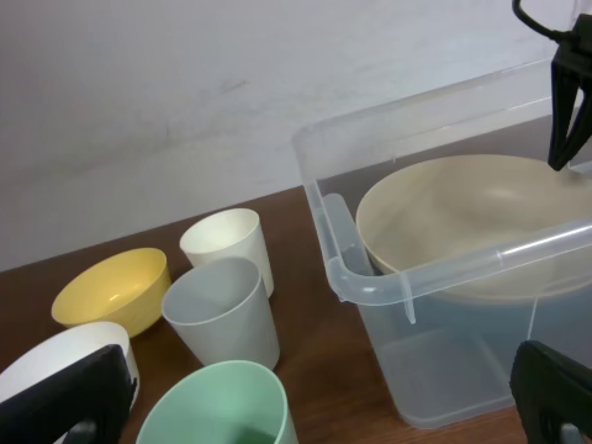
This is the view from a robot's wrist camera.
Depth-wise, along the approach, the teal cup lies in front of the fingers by 91mm.
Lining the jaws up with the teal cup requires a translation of 59mm to the left and 127mm down.
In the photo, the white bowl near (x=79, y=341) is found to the left of the gripper.
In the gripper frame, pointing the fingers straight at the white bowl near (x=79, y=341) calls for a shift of 221mm to the left and 180mm down.
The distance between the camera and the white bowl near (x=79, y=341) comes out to 356mm.
